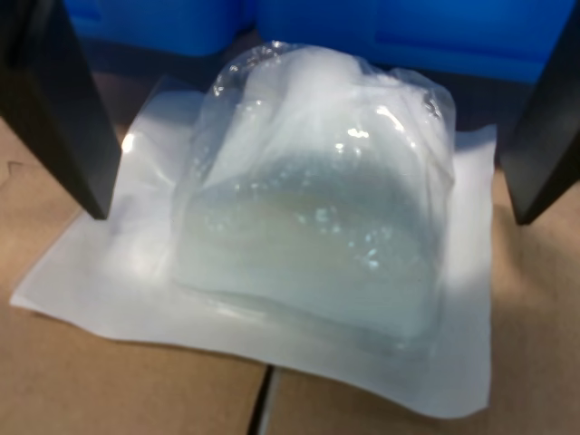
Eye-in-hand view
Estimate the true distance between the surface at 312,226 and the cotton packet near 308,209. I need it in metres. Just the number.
0.003
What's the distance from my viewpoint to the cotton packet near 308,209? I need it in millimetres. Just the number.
91
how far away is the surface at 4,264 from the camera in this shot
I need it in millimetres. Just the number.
117
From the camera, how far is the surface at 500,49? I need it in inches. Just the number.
5.0
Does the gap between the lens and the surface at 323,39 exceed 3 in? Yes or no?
Yes
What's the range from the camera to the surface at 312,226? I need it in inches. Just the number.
3.6
